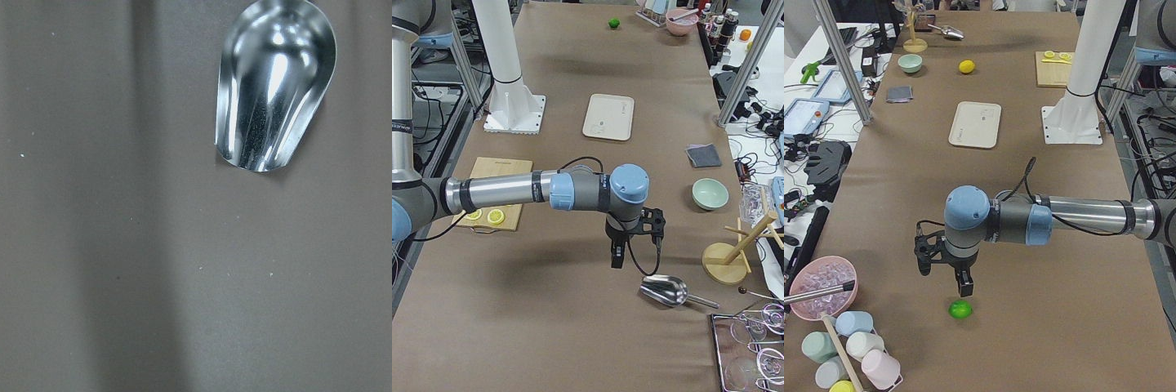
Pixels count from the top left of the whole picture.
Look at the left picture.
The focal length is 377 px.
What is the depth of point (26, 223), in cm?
35.8
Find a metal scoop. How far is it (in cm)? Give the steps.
Location: (273, 85)
Edge pixels: (218, 74), (324, 93)
Apparent span = sqrt((324 - 218)**2 + (93 - 74)**2) = 108 px
Physical span ~ 9.4 cm
Depth = focal length * physical span / apparent span = 377 * 9.4 / 108 = 32.8 cm
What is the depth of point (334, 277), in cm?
35.8
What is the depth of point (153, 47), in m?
0.355
